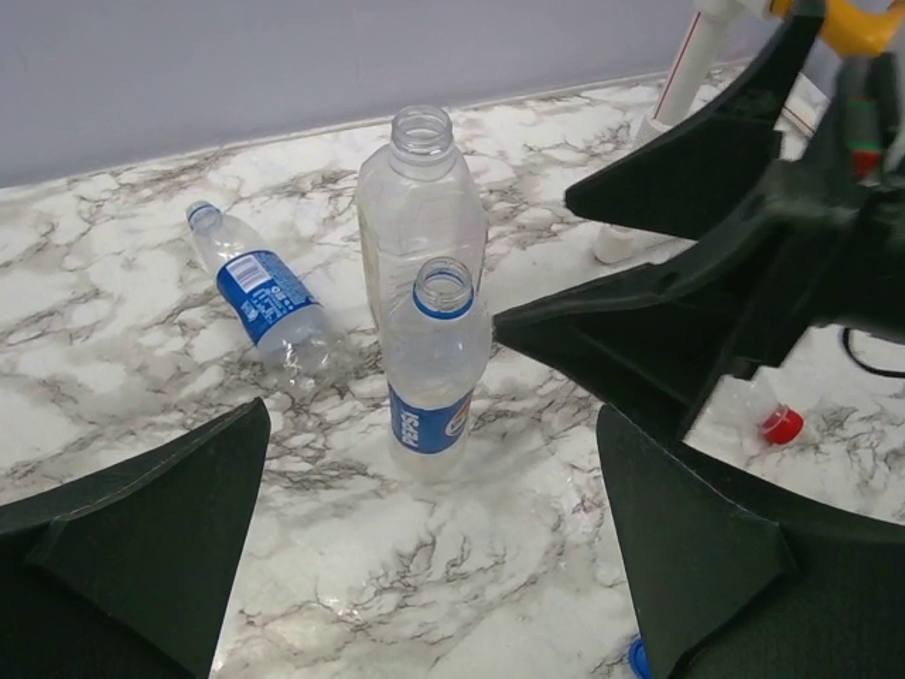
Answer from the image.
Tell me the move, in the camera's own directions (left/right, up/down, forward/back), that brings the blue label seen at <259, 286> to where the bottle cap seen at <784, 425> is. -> Right 45 cm, down 12 cm, forward 0 cm
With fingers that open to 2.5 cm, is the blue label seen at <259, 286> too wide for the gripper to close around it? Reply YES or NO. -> YES
